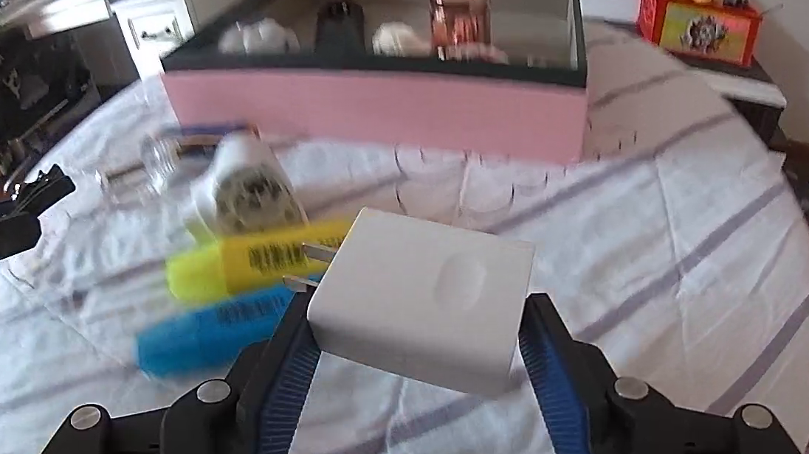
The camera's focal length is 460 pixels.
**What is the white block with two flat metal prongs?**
It is a plug-in power adapter.

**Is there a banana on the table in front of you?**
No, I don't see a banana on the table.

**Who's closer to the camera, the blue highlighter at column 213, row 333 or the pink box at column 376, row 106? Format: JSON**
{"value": "blue highlighter"}

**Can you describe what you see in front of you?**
My gripper is holding a white plug adapter over a table with a striped white cloth, where two highlighters, a white object and an open pink box are lying.

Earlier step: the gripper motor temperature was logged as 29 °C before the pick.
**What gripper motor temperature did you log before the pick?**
29 °C

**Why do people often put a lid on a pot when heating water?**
A lid keeps the heat in so the water boils sooner.

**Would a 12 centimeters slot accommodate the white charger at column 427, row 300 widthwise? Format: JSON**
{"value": true}

